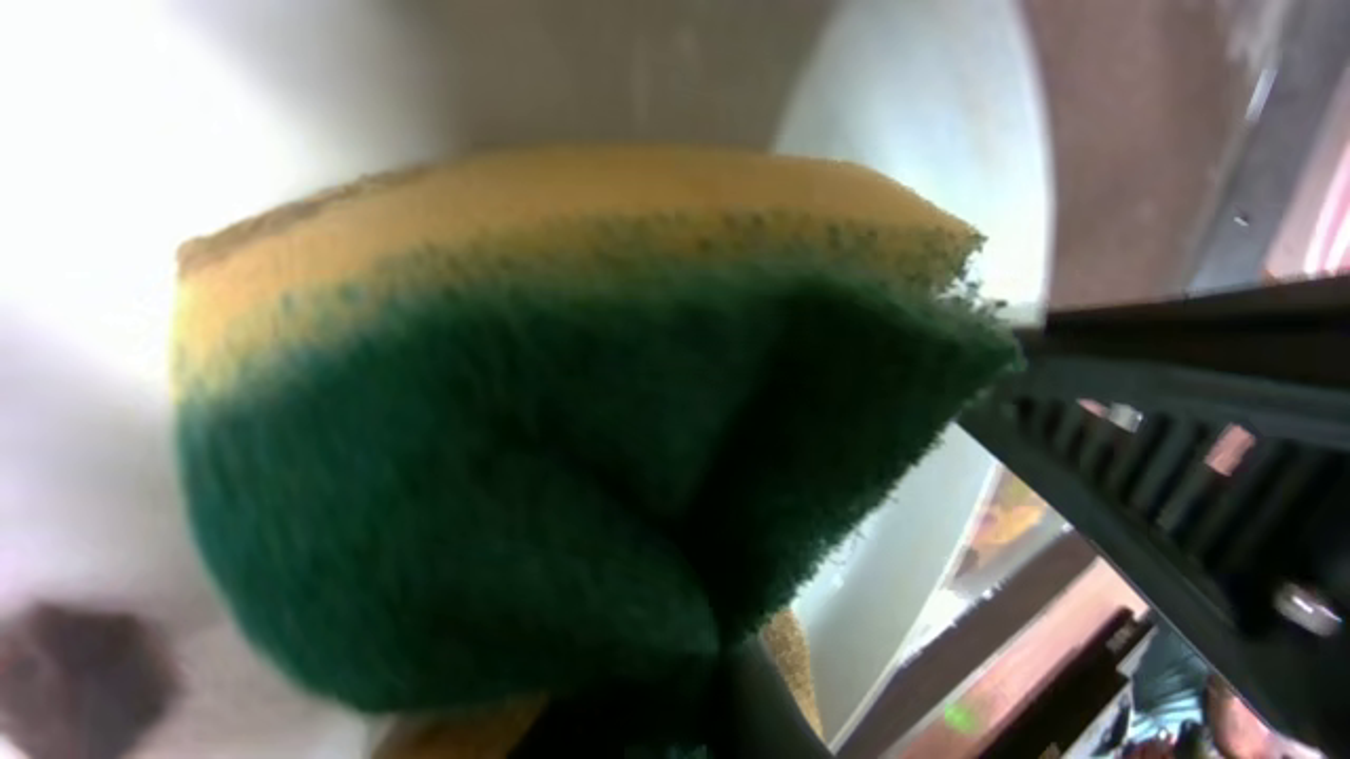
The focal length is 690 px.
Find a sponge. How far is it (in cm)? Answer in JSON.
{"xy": [549, 422], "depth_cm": 7.1}
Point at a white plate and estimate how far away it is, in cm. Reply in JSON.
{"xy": [929, 127], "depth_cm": 11.2}
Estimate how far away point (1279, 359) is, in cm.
9.3
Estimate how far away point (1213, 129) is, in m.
0.181
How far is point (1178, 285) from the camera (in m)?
0.215
